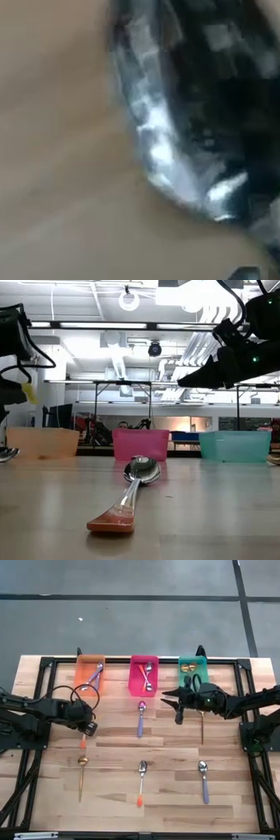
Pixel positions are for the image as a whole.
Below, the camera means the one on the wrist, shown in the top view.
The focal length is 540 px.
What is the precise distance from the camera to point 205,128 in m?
0.111

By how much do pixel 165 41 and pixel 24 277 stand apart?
58mm

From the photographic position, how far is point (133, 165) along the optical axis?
0.120m

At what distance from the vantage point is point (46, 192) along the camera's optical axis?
12.0 centimetres

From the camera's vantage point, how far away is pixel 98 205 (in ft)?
0.391

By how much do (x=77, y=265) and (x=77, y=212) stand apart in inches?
0.45

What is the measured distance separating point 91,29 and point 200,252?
0.053 meters

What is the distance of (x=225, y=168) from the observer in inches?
4.33

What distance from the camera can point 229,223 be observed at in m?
0.113

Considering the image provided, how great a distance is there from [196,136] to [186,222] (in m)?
0.020

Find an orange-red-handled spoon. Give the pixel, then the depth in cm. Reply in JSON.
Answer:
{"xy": [208, 101], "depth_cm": 11.1}

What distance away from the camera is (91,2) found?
0.400 feet

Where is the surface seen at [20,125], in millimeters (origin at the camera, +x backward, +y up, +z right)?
(-121, 3, -24)

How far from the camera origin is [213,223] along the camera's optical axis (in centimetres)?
11.8

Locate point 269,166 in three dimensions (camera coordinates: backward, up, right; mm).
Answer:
(-111, -5, 27)
